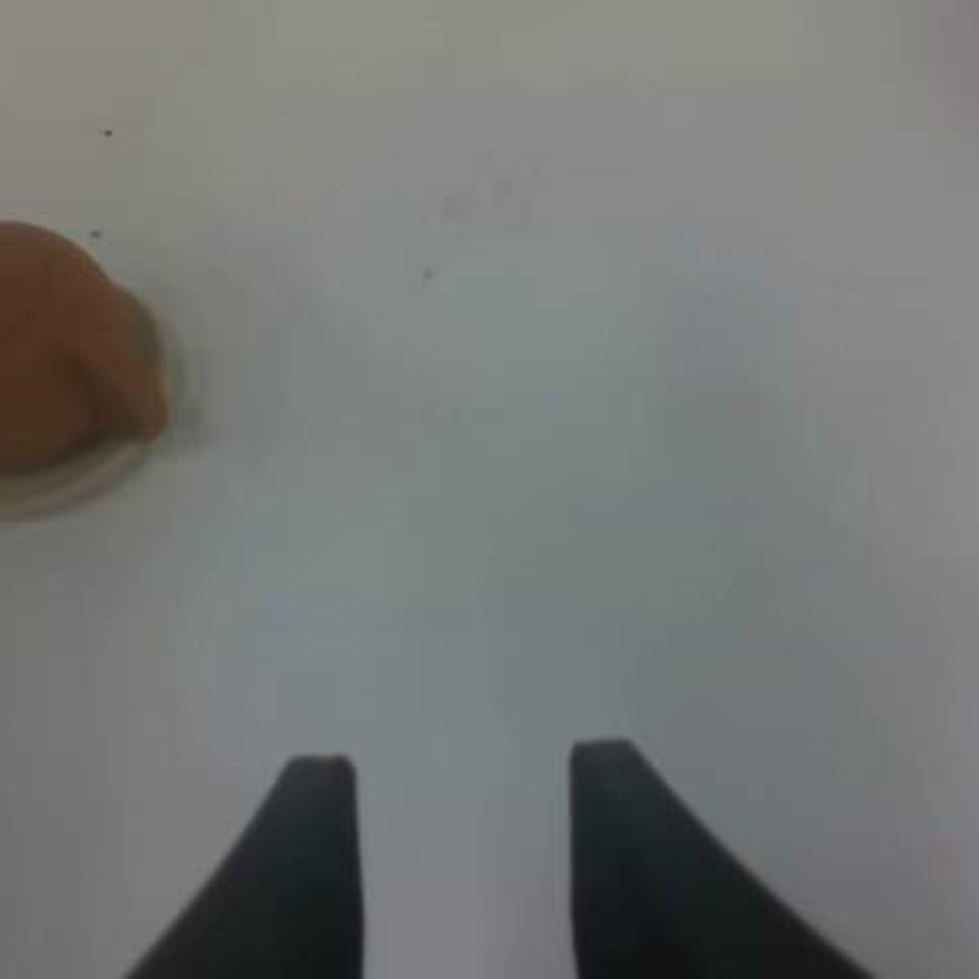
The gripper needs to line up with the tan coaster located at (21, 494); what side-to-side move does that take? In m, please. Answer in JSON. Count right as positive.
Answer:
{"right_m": -0.127}
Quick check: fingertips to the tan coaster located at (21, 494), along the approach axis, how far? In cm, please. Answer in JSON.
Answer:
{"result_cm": 29.8}
